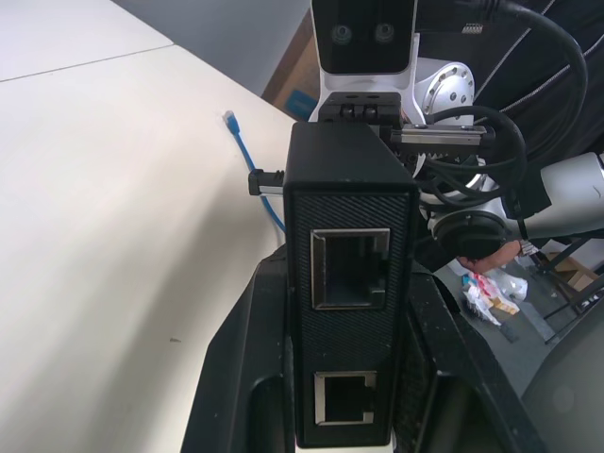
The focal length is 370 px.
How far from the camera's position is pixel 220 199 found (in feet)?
1.18

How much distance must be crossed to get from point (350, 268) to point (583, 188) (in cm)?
30.7

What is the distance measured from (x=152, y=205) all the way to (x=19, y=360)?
152 millimetres

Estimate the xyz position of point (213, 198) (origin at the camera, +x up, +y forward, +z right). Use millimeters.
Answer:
(28, 355, -84)

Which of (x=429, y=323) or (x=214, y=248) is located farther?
(x=214, y=248)

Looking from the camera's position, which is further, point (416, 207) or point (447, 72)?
point (447, 72)

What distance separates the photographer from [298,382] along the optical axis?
7.1 cm

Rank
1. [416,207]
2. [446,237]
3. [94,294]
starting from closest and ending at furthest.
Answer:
1. [416,207]
2. [94,294]
3. [446,237]

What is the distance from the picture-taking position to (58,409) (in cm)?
17.2

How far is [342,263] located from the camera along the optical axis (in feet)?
0.21

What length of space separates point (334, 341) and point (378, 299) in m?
0.01

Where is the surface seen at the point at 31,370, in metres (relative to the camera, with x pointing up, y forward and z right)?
(-0.069, 0.176, -0.130)

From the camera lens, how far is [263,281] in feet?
0.25

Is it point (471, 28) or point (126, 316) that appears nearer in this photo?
point (471, 28)

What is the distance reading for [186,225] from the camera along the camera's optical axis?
309 mm

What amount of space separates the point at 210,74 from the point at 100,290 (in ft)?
1.53

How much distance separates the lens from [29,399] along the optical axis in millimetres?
168

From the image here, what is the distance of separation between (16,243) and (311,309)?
227 millimetres

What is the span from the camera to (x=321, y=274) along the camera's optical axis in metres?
0.07

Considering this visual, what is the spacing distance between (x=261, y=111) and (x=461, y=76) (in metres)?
0.39

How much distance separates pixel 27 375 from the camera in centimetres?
17.4

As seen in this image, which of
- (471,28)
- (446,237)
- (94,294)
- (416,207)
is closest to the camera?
(416,207)

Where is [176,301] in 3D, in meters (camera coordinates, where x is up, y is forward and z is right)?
(-0.050, 0.251, -0.084)
